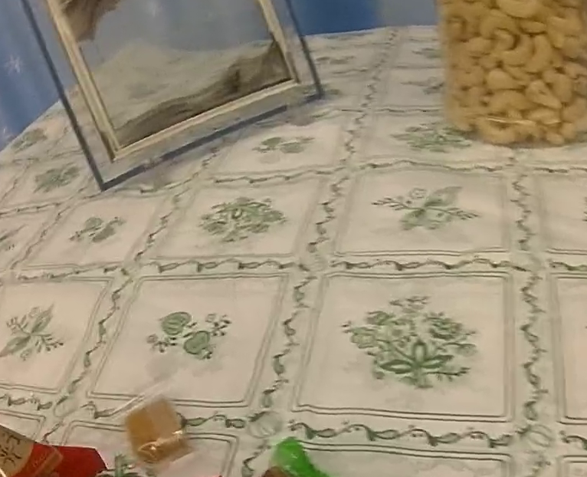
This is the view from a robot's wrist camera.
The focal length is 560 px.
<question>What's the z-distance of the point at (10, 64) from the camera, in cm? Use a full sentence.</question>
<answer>The point at (10, 64) sits 75.9 cm from the camera.</answer>
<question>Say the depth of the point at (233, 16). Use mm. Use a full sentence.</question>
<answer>The point at (233, 16) is at a depth of 385 mm.</answer>
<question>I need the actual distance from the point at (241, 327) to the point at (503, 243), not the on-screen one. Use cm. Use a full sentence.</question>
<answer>The point at (503, 243) lies at a distance from the point at (241, 327) of about 12.6 cm.</answer>
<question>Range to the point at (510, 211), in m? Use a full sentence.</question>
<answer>Relative to the camera, the point at (510, 211) sits at a depth of 0.273 m.</answer>
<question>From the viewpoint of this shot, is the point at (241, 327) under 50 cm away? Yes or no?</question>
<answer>yes</answer>
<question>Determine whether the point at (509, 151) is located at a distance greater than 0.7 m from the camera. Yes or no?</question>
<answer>no</answer>
